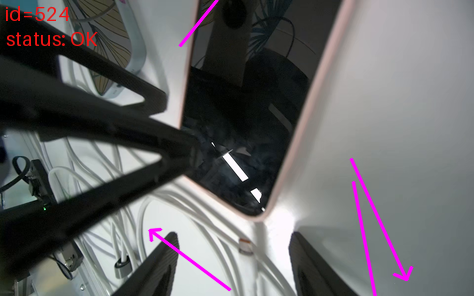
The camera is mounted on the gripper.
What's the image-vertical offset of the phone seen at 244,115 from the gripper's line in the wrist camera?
up 5.9 cm
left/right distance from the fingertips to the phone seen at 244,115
right 0.5 cm
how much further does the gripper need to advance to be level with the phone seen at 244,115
about 3.3 cm
